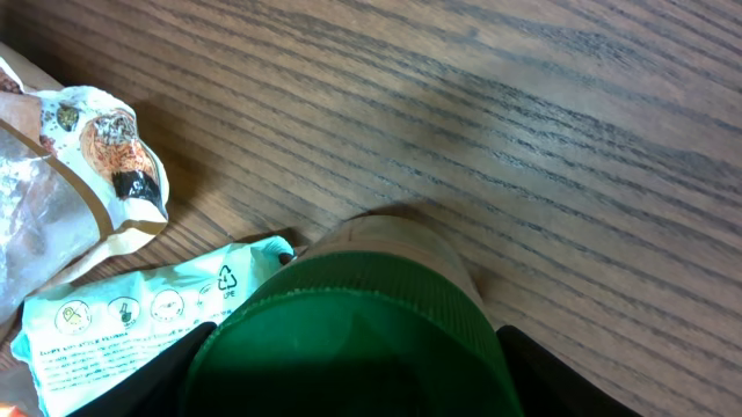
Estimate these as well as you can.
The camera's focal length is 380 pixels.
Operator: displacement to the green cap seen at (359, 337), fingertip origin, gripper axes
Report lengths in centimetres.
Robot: Left by 0.1 cm, up by 2.3 cm, back by 2.1 cm.
